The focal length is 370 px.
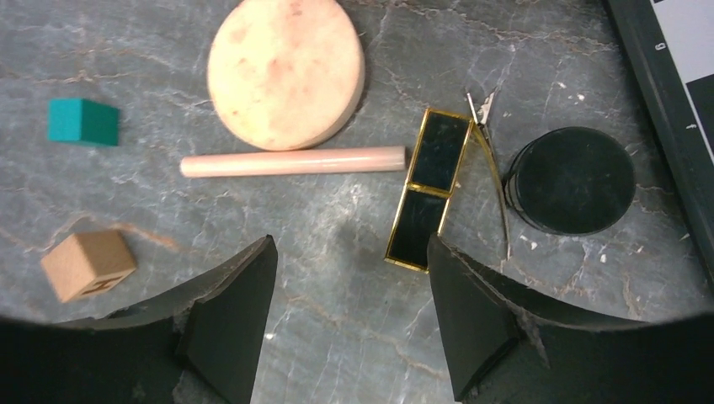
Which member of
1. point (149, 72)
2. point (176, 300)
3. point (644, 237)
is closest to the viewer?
point (176, 300)

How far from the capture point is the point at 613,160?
0.470 ft

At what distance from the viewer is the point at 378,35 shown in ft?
0.645

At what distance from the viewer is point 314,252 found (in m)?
0.204

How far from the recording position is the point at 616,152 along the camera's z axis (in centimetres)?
14.3

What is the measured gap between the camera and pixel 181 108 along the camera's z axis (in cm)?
22.4

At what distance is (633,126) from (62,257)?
0.308 meters

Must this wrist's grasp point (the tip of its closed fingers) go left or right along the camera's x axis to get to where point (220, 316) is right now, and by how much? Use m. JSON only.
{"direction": "left", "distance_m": 0.031}

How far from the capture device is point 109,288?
0.231 meters

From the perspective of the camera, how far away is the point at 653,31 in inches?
5.93

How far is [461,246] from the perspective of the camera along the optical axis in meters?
0.187

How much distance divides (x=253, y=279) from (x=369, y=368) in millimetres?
113

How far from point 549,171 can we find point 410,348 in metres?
0.112

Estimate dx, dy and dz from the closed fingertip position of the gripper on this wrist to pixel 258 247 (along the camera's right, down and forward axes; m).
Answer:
(-0.032, -0.001, -0.023)

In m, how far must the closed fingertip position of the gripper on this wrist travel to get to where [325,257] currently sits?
0.057

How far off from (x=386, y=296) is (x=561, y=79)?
14.0cm

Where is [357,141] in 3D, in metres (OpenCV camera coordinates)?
(0.001, -0.033, 0.199)

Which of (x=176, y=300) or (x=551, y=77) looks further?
(x=551, y=77)

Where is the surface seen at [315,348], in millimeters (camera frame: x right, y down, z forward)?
(-22, 82, 204)

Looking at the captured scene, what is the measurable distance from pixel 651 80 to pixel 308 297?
0.626 feet

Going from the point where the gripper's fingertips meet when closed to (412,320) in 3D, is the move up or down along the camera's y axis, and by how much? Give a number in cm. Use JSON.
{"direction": "down", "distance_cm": 4.5}

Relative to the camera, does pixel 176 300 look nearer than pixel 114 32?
Yes

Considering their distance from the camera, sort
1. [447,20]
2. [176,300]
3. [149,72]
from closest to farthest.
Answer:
[176,300], [447,20], [149,72]

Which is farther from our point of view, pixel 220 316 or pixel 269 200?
pixel 269 200

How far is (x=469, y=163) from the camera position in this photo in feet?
0.610

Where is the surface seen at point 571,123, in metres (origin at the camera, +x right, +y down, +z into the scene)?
(0.105, -0.039, 0.175)

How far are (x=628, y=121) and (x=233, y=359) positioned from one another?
7.64 inches
